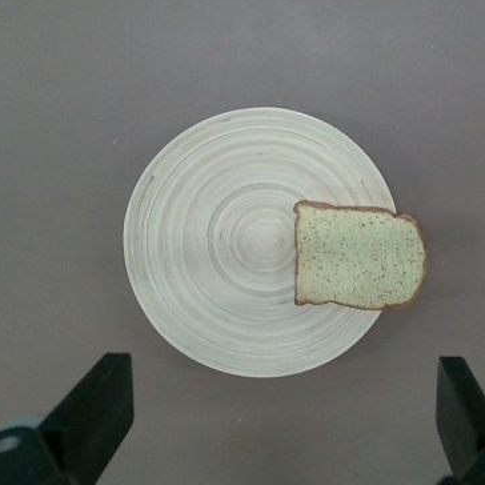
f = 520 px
1. Does the end effector have to travel left to line up with the bread?
no
2. Can you see if the plate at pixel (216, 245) is left of the fingertips?
yes
3. Please report the distance between the lens and the bread. Answer in mm.
550 millimeters
4. How far is the plate in front of your fingers, counting only the direction they point (mm)?
416 millimeters
